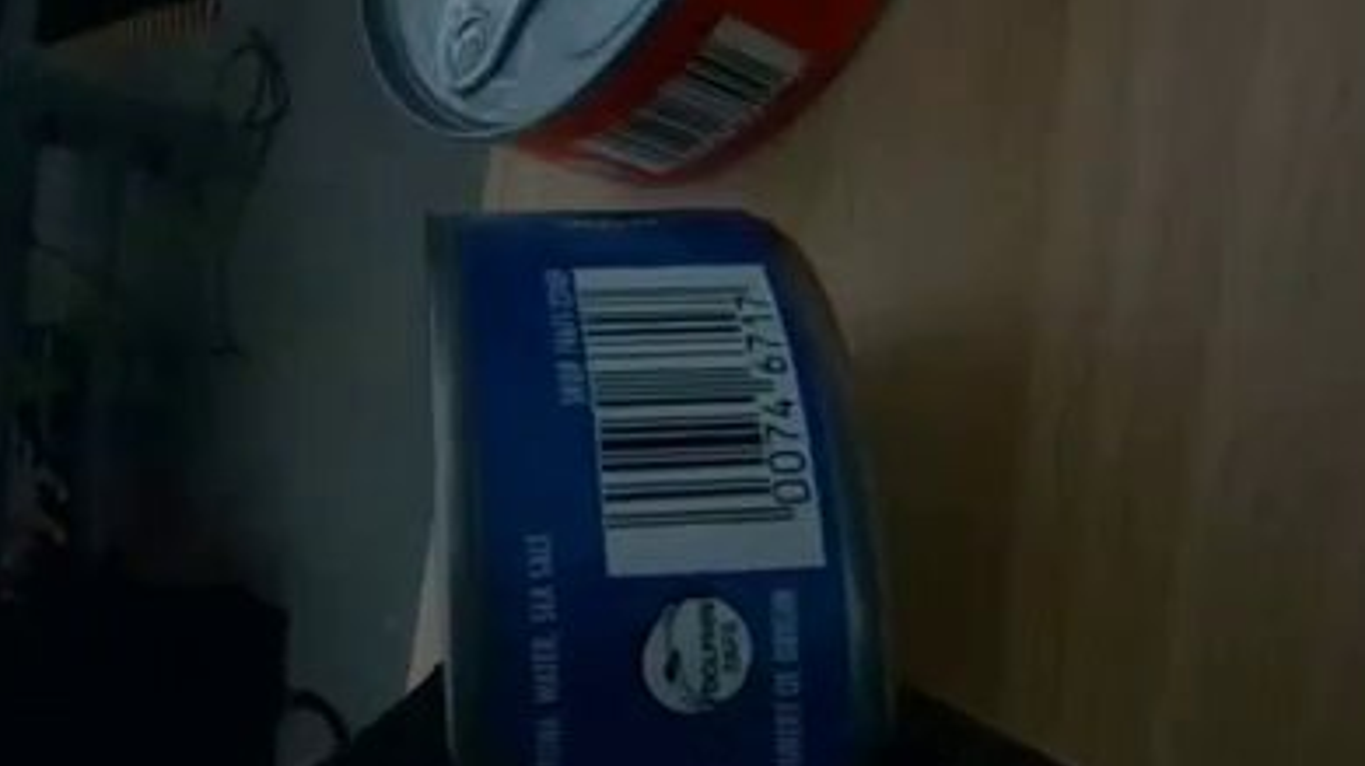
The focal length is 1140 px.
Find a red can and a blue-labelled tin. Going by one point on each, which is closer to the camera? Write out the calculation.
Red can: at (617, 22), depth: about 13.5 cm
Blue-labelled tin: at (670, 722), depth: about 8.2 cm
Compare the depths: 8.2 < 13.5
Answer: blue-labelled tin
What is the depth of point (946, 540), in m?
0.14
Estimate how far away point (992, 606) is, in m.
0.13
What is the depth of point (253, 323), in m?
2.02
